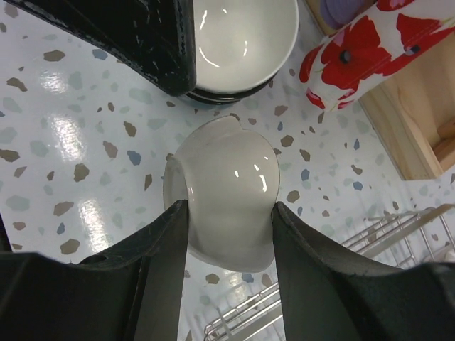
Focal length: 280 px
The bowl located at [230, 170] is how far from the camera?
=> about 13.8 cm
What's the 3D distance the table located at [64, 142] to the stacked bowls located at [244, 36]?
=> about 21.4 cm
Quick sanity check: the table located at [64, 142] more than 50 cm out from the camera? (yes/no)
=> no
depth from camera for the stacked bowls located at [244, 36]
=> about 26.5 cm
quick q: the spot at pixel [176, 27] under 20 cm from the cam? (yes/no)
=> yes
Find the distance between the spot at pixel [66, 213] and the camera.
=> about 28.7 cm
